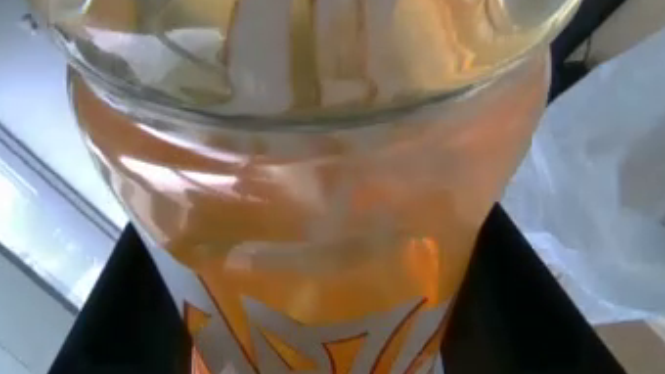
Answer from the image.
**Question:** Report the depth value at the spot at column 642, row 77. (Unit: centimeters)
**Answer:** 53.5 centimeters

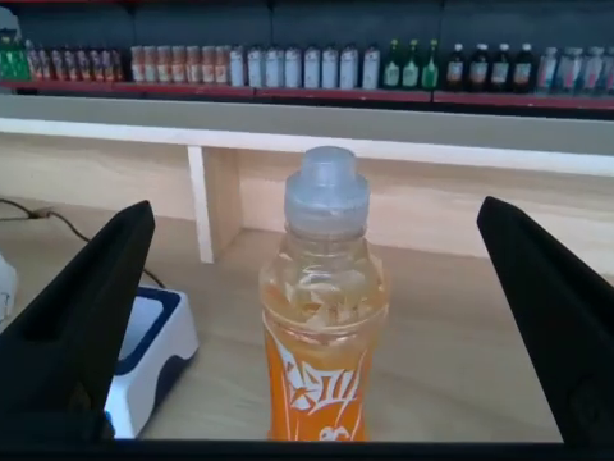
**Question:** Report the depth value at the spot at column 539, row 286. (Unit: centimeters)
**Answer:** 9.7 centimeters

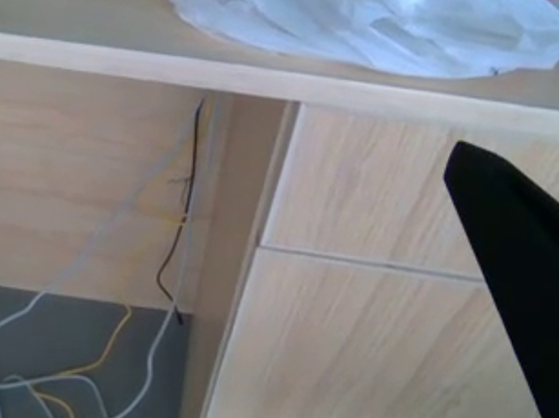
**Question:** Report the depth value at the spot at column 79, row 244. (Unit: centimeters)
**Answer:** 114.7 centimeters

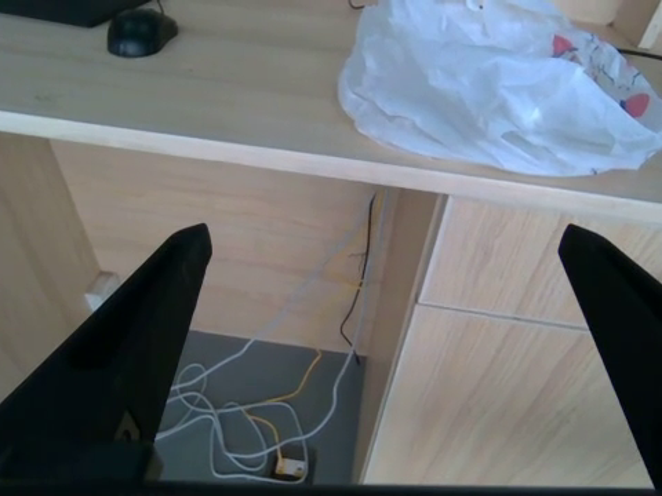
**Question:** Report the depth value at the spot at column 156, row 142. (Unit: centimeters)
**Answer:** 34.7 centimeters

